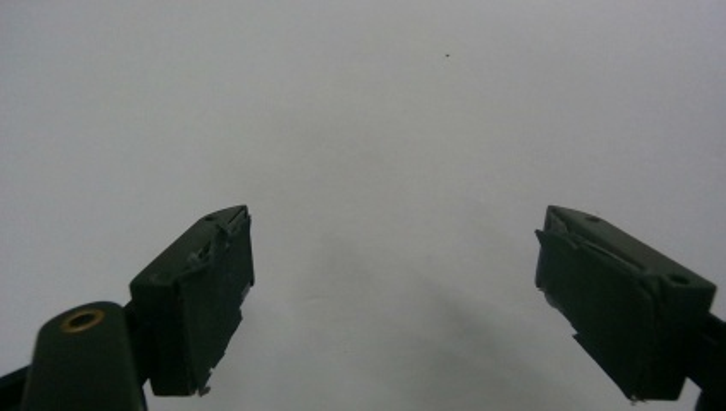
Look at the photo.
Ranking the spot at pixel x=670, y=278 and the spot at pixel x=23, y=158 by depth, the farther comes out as the spot at pixel x=23, y=158.
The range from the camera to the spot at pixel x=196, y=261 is 6.9 cm.
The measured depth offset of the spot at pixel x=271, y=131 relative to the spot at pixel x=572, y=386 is 4.4 cm.
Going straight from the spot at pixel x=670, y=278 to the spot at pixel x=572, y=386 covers 7.4 cm.
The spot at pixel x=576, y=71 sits 20.0 cm from the camera.
